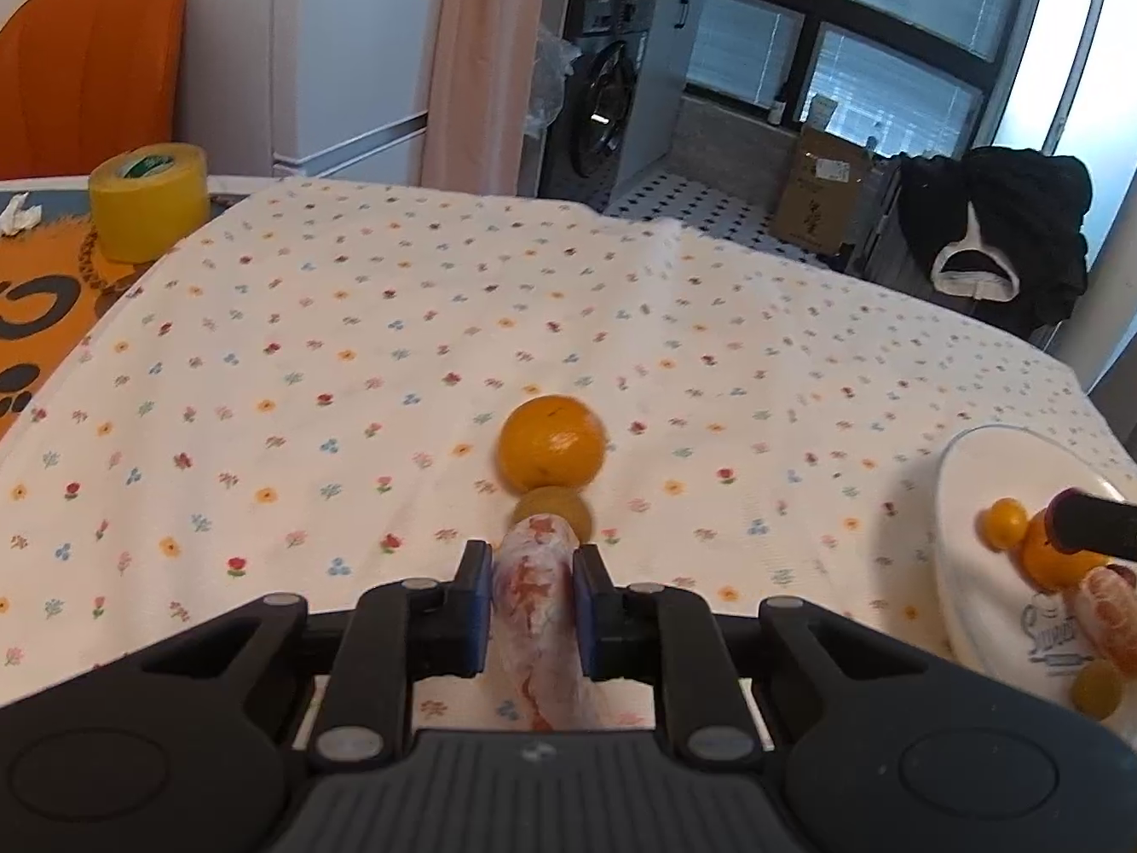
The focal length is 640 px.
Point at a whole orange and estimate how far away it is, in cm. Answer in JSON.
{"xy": [553, 440], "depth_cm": 22.4}
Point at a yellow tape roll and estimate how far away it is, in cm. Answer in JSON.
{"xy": [147, 194], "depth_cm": 30.2}
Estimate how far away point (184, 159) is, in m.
0.330
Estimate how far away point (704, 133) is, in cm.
249.2
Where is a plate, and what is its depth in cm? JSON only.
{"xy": [1012, 633], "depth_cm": 20.8}
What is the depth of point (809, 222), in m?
2.215
